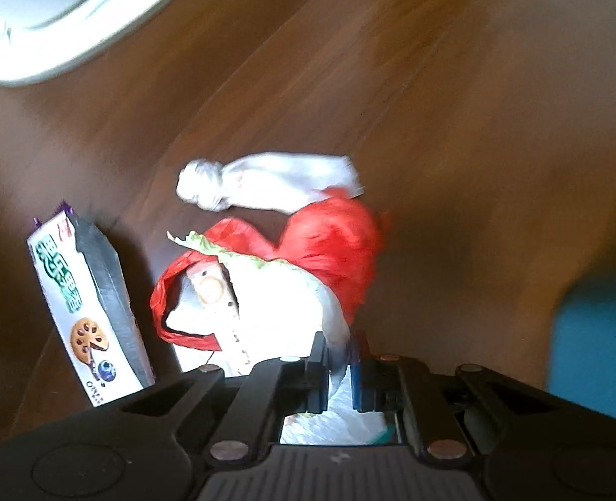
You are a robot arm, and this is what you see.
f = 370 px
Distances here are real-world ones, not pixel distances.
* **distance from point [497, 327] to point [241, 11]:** 42.8 cm
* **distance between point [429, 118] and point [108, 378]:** 37.0 cm
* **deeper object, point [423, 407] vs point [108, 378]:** point [108, 378]
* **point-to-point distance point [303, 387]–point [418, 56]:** 38.0 cm
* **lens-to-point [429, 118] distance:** 34.2 cm
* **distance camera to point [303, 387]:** 10.0 cm
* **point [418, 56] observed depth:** 35.7 cm
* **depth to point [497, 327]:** 30.5 cm
